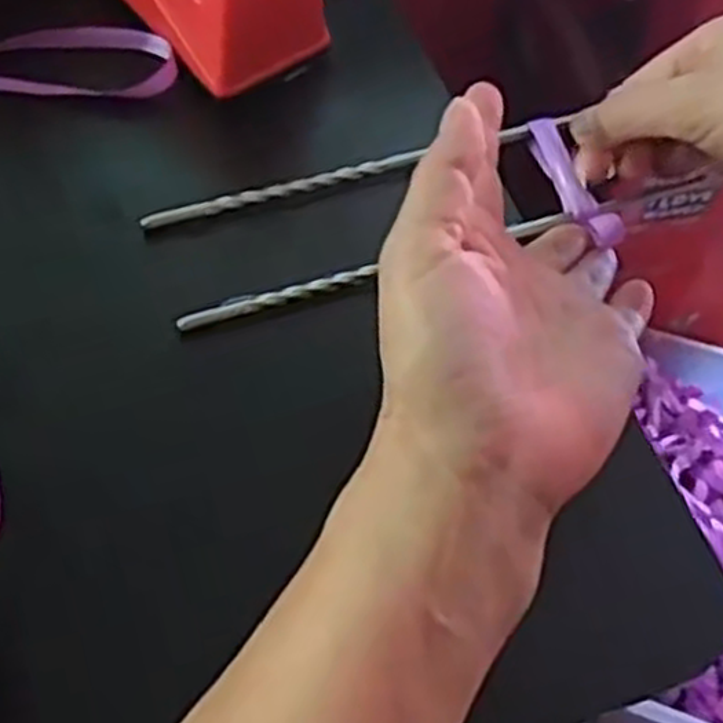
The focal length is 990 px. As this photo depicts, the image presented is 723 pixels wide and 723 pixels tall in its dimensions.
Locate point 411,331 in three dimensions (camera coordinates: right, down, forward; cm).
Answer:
(1.4, -0.9, 28.2)

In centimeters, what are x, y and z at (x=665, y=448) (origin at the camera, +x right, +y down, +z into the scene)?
(22.0, 6.3, 75.4)

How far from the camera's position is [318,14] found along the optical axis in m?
0.413

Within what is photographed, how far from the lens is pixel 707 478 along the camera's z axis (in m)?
0.766

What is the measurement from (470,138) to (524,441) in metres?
0.095

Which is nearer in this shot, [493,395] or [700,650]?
[493,395]

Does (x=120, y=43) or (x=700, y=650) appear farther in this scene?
(x=120, y=43)

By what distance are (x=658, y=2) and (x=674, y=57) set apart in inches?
8.59

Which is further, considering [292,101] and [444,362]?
[292,101]

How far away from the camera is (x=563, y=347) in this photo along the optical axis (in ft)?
1.012

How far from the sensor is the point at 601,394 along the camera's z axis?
0.975 feet

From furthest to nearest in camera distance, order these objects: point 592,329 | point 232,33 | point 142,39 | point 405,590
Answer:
point 142,39
point 232,33
point 592,329
point 405,590

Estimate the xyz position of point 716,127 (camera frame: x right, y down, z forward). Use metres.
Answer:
(0.121, -0.081, 0.352)

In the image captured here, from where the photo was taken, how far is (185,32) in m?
0.413

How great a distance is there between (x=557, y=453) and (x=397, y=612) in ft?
0.210

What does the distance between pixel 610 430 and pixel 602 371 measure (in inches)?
0.70

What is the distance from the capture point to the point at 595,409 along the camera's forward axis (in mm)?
293

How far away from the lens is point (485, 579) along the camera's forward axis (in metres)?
0.274

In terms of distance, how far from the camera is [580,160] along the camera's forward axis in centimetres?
40.7

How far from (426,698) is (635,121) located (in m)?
0.227

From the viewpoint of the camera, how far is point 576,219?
1.305 ft

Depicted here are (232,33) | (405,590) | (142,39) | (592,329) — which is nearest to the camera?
(405,590)

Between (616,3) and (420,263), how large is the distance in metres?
0.413
